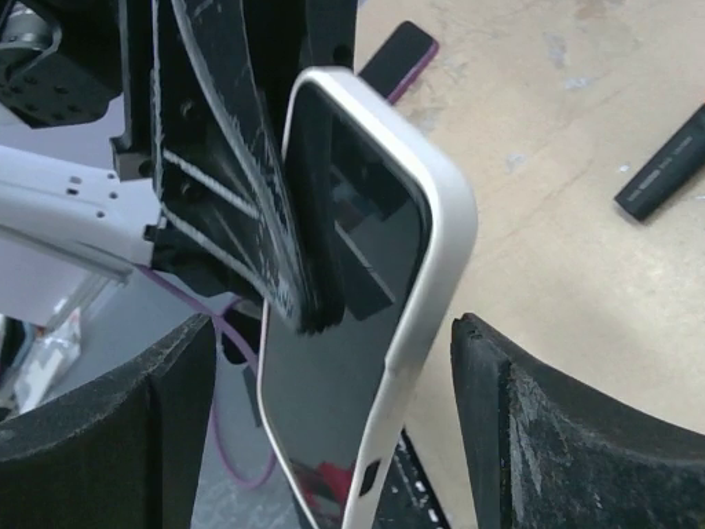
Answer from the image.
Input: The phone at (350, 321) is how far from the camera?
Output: 15.7 cm
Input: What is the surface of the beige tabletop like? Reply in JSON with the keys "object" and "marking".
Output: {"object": "beige tabletop", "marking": "scuffs and pale spots"}
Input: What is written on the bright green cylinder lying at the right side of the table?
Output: The cylinder at the right is black, not green, and the faint marking on it is too blurry to read.
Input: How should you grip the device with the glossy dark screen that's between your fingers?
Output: Hold it gently by its side edges, without pressing hard on the screen.
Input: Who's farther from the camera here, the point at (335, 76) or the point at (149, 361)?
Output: The point at (335, 76)
